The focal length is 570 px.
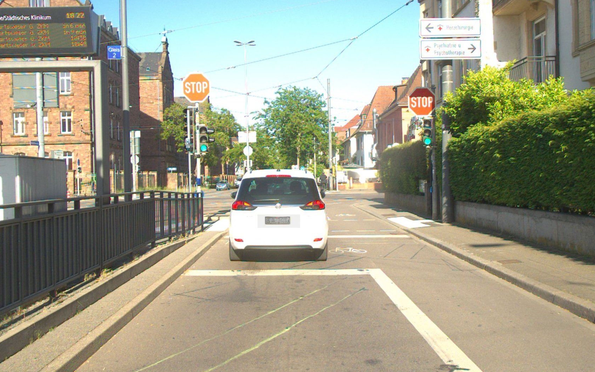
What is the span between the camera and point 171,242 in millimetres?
10939

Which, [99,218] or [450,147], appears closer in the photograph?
[99,218]

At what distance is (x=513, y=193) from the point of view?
1231 centimetres

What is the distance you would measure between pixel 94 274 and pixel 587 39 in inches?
668

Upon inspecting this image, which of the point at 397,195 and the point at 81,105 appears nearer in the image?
the point at 397,195

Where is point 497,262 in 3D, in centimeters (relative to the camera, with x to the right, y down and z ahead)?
(334, 122, 949)

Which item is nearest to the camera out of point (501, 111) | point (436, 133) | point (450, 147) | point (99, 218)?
point (99, 218)

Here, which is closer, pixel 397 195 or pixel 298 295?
pixel 298 295

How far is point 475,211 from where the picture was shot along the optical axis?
15064mm

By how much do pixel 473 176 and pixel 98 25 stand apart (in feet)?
33.7

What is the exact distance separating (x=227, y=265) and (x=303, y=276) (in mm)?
1776

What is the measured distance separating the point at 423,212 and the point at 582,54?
23.6ft

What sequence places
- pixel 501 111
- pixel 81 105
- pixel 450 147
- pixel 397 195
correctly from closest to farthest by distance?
pixel 501 111 → pixel 450 147 → pixel 397 195 → pixel 81 105

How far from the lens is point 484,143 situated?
13472 millimetres

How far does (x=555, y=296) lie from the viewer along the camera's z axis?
23.6ft

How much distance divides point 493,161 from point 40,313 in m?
10.7

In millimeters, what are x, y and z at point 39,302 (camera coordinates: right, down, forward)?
(-2505, 1072, 5552)

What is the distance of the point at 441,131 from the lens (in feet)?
71.0

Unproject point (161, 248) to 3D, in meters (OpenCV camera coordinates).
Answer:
(-2.36, 1.04, 9.91)

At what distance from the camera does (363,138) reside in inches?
3140

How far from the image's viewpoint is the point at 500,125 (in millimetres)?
12564

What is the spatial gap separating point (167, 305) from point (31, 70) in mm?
3567

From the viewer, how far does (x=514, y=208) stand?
12417 mm
